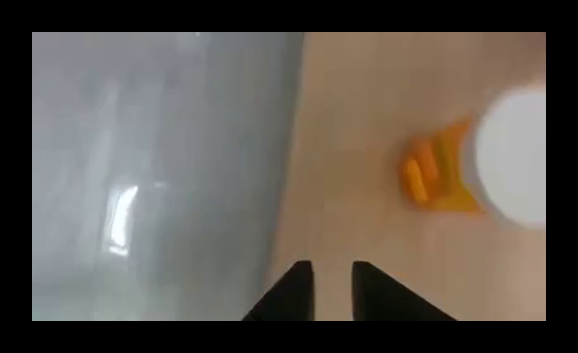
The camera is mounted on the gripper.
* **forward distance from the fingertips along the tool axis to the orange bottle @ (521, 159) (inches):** 1.4
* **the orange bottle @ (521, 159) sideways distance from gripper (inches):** right 2.4
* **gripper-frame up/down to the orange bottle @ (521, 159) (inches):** up 1.0
